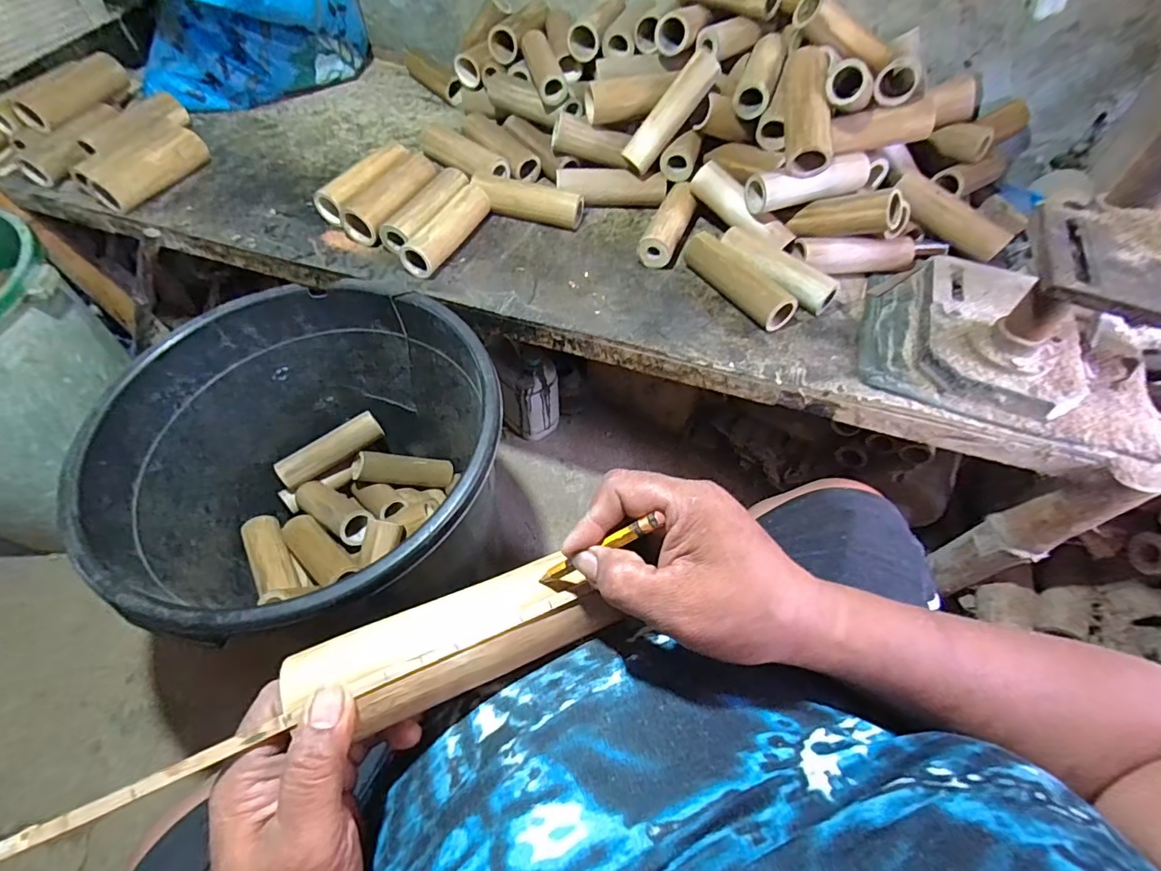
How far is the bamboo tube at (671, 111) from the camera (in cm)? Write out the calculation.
Edge pixels: (714, 54), (630, 166)
Actual size ≈ 21.7 cm
Apparent size = √((714 − 630)² + (166 − 54)²) = 140 px
Focal length ≈ 520 px
Depth = focal length × actual size ÷ apparent size = 520 × 21.7 ÷ 140 = 80.6 cm
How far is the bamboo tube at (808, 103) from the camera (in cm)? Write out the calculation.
Edge pixels: (804, 46), (811, 173)
Actual size ≈ 18.0 cm
Apparent size = √((811 − 804)² + (173 − 46)²) = 127 px
Depth = focal length × actual size ÷ apparent size = 520 × 18.0 ÷ 127 = 73.7 cm
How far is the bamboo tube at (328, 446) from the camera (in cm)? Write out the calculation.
Edge pixels: (279, 480), (378, 422)
Actual size ≈ 20.2 cm
Apparent size = √((378 − 279)² + (480 − 422)²) = 115 px
Depth = focal length × actual size ÷ apparent size = 520 × 20.2 ÷ 115 = 91.3 cm
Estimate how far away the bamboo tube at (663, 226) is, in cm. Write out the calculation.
Edge pixels: (688, 184), (647, 268)
Actual size ≈ 14.8 cm
Apparent size = √((688 − 647)² + (268 − 184)²) = 93 px
Depth = focal length × actual size ÷ apparent size = 520 × 14.8 ÷ 93 = 82.8 cm
